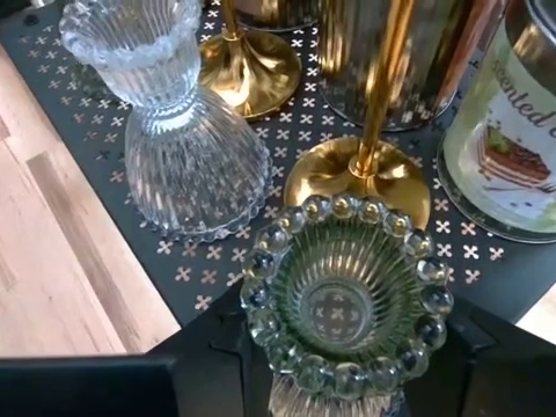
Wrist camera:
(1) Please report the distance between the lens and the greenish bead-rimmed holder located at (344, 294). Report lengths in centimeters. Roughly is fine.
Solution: Depth: 8 cm.
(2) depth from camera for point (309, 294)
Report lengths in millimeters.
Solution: It's 79 mm away.
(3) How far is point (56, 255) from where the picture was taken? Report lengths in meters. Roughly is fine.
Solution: The depth is 0.33 m.
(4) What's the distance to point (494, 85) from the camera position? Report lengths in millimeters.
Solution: Roughly 123 mm.
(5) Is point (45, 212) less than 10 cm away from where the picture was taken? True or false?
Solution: false
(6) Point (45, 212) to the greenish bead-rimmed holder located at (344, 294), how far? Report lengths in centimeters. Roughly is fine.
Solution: About 35 cm, straight-line.
